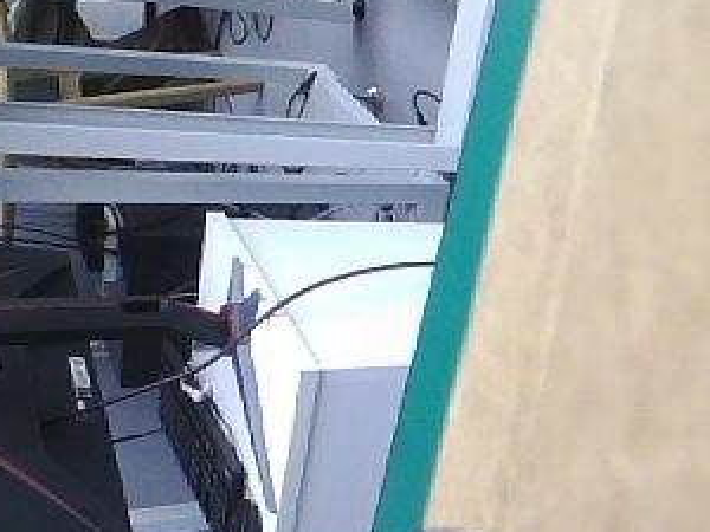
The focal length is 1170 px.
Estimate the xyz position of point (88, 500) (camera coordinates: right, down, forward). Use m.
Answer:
(-0.312, 0.279, 1.430)

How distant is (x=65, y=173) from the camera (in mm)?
1996

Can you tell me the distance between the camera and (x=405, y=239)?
5.949 feet

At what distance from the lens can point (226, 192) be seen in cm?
202.1

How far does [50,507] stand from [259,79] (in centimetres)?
159.5

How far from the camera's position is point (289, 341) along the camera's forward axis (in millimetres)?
1520

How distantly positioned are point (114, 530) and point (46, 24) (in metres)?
2.512

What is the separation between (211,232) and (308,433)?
431 mm

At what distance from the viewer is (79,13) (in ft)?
11.981

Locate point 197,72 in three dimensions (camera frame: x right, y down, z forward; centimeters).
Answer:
(-36.9, -46.2, 288.0)

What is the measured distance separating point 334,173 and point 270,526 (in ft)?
2.275

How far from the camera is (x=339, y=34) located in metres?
2.772

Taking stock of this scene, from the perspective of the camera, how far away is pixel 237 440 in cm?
167.6

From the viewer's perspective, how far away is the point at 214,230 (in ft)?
5.917

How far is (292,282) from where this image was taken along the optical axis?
1.635 m

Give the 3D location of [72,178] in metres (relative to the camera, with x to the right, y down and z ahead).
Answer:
(-0.457, -0.142, 1.996)
